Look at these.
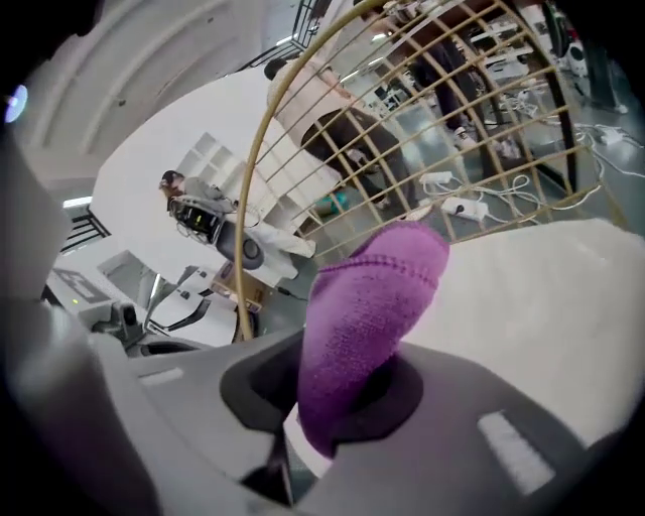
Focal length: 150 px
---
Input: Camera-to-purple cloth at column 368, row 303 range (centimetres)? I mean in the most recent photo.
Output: Its depth is about 5.6 centimeters.
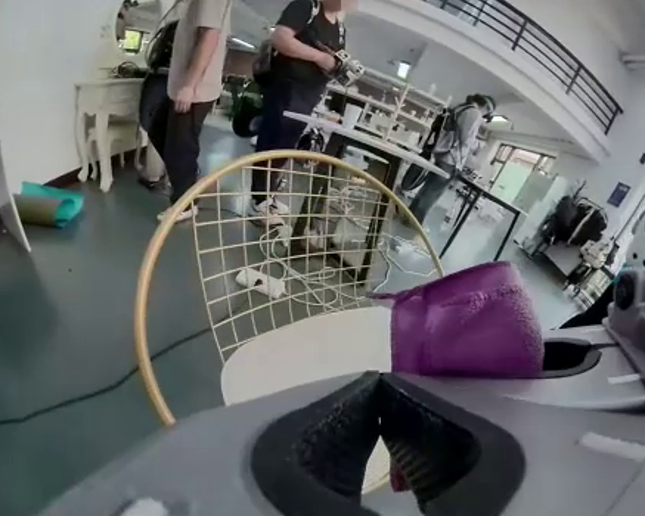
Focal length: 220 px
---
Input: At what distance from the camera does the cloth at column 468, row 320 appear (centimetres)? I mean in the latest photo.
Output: It's about 9.3 centimeters away.
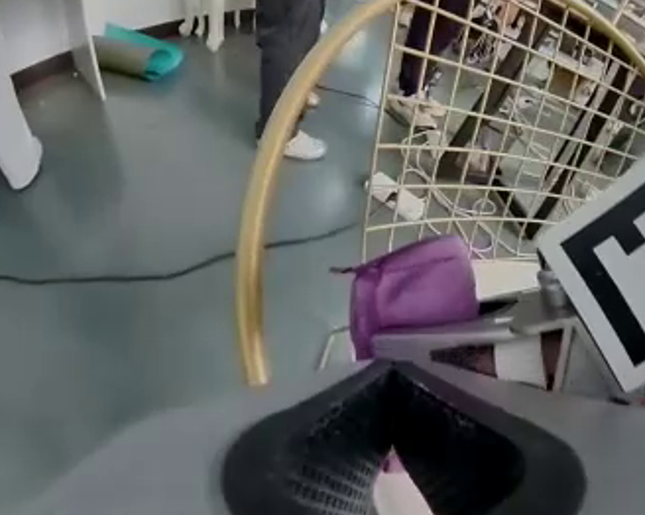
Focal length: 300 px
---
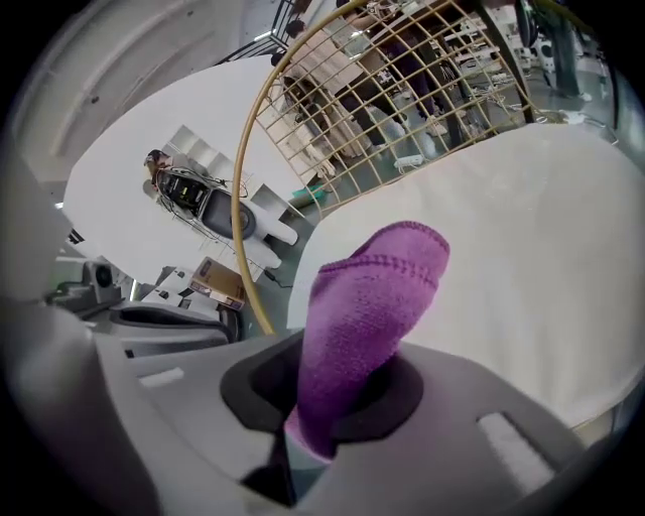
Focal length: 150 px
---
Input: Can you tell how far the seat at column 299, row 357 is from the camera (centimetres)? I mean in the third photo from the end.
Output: Approximately 36.7 centimeters.
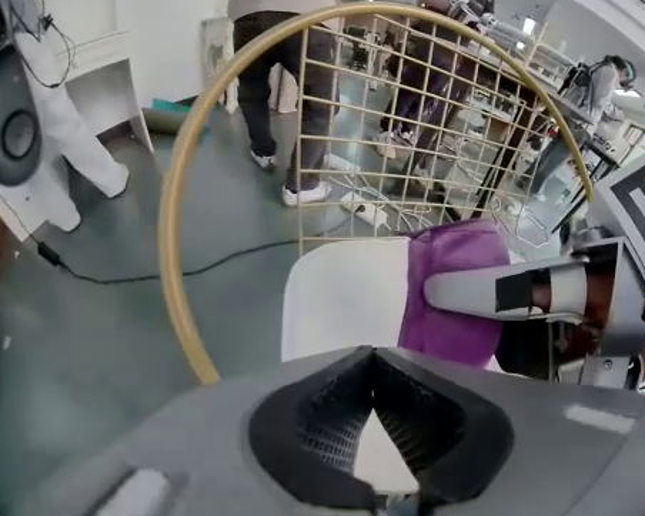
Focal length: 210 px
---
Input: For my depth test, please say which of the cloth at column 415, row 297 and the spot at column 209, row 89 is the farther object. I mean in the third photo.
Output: the spot at column 209, row 89
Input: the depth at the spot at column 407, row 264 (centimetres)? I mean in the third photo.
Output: Maybe 18.3 centimeters.
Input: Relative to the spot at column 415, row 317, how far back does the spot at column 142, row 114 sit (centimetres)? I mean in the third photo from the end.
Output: Depth difference is 92.5 centimeters.
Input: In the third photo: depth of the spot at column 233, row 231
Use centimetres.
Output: The spot at column 233, row 231 sits about 83.1 centimeters away.
